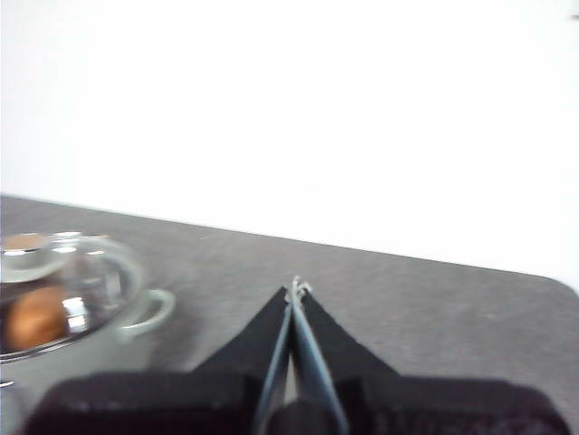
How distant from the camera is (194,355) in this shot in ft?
1.838

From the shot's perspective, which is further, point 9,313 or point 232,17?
point 232,17

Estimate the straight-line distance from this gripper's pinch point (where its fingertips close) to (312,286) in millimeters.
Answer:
604

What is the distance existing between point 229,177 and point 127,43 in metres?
0.314

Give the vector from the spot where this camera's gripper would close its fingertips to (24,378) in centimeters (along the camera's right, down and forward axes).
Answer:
(-24.8, 12.2, 23.9)

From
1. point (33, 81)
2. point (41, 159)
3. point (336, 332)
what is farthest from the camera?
point (41, 159)

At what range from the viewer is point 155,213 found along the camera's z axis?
3.049 ft

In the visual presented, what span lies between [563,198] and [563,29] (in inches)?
11.46

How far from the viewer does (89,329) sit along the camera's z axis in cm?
40.5

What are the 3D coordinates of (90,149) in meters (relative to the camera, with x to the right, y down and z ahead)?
(-0.447, -0.144, 0.890)

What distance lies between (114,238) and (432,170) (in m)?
0.640

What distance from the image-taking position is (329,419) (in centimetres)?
7.8

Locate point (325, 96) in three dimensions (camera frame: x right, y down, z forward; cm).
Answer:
(5.2, -22.0, 75.0)

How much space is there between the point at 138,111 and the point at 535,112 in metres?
0.737

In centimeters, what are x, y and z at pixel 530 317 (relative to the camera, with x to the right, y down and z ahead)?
(39.7, 17.2, 69.6)

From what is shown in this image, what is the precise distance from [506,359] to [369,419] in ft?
2.133

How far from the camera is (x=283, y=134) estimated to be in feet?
2.609

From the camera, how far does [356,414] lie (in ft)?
0.198

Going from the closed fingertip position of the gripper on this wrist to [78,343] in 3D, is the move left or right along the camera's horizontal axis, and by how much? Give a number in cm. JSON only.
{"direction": "left", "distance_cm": 21.0}

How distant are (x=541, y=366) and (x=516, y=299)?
17.0 centimetres

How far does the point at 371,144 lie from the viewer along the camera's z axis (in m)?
0.771

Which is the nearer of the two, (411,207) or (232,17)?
(232,17)

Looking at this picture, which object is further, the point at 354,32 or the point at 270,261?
the point at 270,261

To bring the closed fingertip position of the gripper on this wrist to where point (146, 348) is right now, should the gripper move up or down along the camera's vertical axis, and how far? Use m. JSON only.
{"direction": "down", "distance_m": 0.129}

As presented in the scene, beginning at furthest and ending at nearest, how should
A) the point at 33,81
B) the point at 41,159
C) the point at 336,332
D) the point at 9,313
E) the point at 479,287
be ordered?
the point at 41,159, the point at 33,81, the point at 479,287, the point at 9,313, the point at 336,332

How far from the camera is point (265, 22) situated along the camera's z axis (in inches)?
28.24

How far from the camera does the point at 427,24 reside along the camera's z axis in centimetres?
66.7
